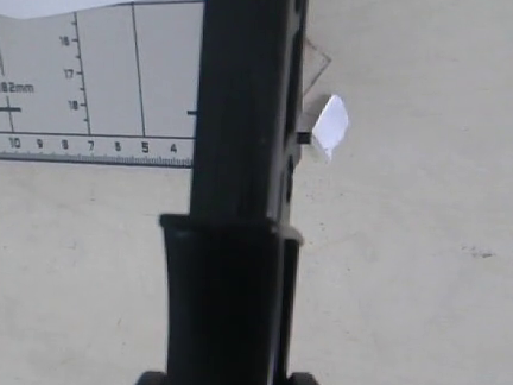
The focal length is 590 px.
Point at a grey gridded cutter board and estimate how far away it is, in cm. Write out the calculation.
Location: (93, 86)
Edge pixels: (25, 159), (26, 21)
Size in the image = sqrt((26 - 25)^2 + (159 - 21)^2) = 138 px
True size ≈ 4.7 cm
Depth = focal length * true size / size in the image = 590 * 4.7 / 138 = 20.1 cm
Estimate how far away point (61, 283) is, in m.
0.280
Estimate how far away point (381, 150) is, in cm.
21.3
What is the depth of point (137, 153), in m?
0.200
